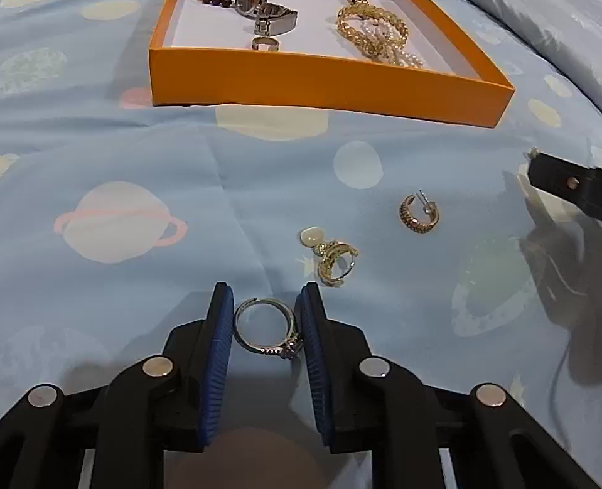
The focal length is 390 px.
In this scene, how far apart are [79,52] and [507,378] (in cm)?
28.6

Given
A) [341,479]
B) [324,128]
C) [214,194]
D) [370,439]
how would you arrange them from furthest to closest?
[324,128] > [214,194] > [341,479] > [370,439]

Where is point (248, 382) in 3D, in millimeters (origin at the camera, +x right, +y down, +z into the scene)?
(-16, 44, 116)

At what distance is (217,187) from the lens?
155 millimetres

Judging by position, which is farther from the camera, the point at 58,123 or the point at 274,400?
the point at 58,123

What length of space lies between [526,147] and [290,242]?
0.18 metres

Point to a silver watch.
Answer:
(268, 12)

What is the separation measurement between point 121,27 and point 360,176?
194 millimetres

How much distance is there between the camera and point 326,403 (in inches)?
2.92

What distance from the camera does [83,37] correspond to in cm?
20.1

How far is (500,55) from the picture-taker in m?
0.30

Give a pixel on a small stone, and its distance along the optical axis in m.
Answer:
(267, 327), 0.128 m

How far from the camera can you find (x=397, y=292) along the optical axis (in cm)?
14.4

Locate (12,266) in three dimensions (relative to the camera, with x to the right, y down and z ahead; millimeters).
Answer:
(-107, 12, 116)

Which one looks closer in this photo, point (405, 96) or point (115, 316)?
point (115, 316)

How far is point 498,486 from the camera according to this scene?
0.05 meters

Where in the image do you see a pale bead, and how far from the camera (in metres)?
(312, 237), 0.150 metres

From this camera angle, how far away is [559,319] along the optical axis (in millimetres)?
150

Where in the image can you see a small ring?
(265, 44)

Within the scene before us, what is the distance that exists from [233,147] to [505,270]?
0.14 meters

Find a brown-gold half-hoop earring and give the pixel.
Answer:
[419, 213]

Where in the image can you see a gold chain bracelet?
(372, 28)

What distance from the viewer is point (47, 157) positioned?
0.477 feet
